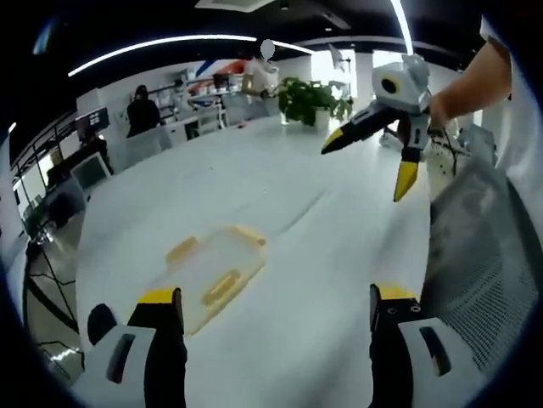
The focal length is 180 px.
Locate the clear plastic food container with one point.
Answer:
(216, 268)

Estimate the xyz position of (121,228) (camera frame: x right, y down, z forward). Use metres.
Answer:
(-0.382, 0.057, 0.321)

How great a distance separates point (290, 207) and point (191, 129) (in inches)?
115.89

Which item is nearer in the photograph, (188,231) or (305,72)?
(188,231)

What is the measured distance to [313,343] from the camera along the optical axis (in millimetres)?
145

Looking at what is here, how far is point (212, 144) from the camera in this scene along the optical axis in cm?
80.2

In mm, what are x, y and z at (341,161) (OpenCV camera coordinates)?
(199, -133, 512)

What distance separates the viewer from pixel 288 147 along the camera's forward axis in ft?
2.09

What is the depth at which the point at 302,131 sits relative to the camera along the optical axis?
84.8 centimetres

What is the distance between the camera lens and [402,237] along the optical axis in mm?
247

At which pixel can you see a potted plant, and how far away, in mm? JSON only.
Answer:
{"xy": [310, 98], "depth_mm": 690}

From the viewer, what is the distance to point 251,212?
13.25 inches

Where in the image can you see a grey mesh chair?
(475, 255)

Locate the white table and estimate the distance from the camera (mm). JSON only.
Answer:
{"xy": [322, 246], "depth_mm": 257}

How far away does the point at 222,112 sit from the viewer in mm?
2744

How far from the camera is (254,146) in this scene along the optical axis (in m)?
0.68

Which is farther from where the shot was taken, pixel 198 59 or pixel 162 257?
pixel 198 59

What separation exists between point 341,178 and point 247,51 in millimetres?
5857

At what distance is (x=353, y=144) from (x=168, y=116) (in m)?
4.50

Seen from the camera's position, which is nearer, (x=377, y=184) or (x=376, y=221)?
(x=376, y=221)

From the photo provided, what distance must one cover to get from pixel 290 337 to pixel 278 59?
710.7 cm
